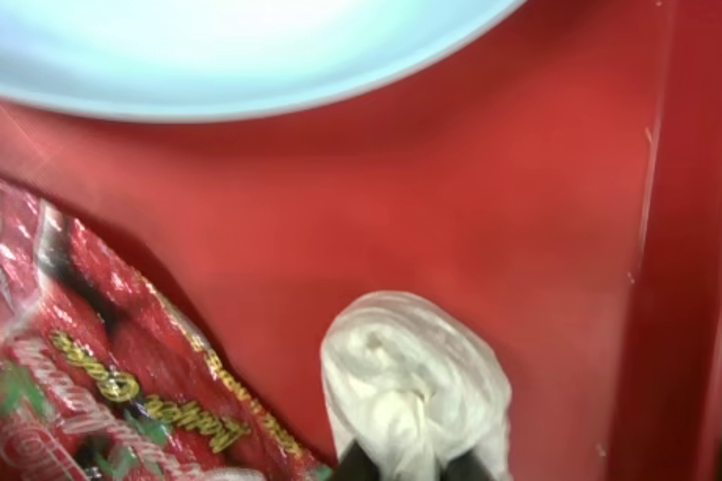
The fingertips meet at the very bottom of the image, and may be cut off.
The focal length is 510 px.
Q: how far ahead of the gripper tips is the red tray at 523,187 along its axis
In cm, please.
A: 4.1 centimetres in the pointing direction.
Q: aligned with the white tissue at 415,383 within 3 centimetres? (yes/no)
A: Yes
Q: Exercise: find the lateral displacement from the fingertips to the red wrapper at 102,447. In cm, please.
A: Close to 6.0 centimetres to the left.
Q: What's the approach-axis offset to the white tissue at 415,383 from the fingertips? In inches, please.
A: 0.2 inches more.
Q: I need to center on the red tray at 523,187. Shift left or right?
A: For the red tray at 523,187, it's right.
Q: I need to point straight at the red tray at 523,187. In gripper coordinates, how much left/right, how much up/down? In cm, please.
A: Move 2.6 centimetres to the right and 4.1 centimetres up.
